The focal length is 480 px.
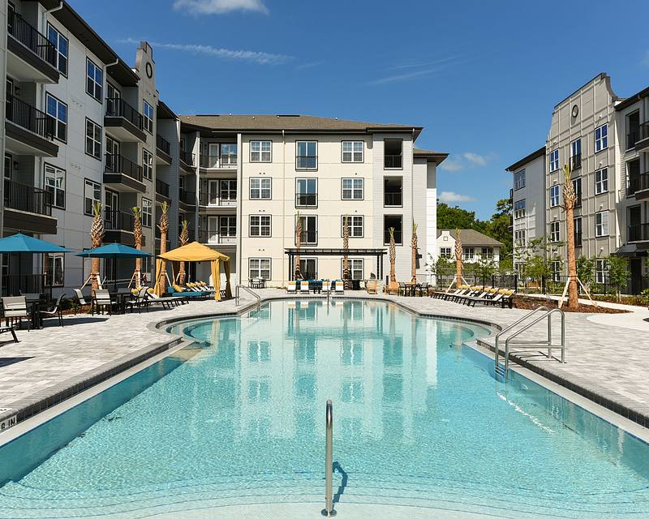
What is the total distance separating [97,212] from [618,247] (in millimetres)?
35067

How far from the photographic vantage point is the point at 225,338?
13.6 meters

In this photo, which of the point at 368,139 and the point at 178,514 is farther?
the point at 368,139

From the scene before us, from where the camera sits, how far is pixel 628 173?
35.5 metres

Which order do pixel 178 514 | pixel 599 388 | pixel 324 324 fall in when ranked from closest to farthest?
pixel 178 514, pixel 599 388, pixel 324 324

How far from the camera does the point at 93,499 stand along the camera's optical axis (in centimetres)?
416

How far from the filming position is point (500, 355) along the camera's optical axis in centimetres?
1055

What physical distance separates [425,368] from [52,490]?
23.4ft

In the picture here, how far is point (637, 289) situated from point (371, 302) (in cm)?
2110

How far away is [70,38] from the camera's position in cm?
2453

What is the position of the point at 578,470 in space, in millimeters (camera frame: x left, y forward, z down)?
(-2575, 4859, 2147)

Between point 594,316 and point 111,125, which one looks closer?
point 594,316

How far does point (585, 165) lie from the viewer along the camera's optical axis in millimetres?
39969

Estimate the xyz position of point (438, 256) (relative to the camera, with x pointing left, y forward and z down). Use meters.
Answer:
(-11.98, 50.28, -0.30)

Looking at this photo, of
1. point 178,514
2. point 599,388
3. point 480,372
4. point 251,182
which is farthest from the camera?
point 251,182

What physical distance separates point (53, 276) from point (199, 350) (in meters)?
15.1

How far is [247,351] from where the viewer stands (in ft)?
38.1

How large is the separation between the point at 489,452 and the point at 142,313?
1669 centimetres

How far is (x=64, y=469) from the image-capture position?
4781 millimetres

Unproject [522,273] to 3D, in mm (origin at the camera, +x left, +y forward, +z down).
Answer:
(-15135, 36500, 1083)

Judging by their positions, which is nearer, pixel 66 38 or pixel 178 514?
pixel 178 514

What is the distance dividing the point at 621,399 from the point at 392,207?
120ft

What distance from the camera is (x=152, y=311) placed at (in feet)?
65.5
